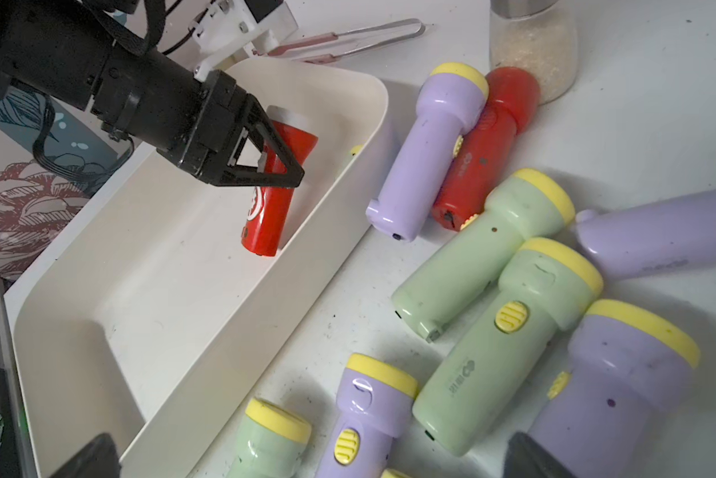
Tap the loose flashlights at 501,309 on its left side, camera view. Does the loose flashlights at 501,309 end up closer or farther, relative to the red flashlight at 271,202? farther
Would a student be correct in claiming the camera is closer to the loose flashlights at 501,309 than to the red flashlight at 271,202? yes
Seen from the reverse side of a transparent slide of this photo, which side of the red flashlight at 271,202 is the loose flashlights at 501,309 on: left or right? left
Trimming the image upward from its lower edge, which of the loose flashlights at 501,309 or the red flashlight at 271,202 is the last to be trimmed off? the red flashlight
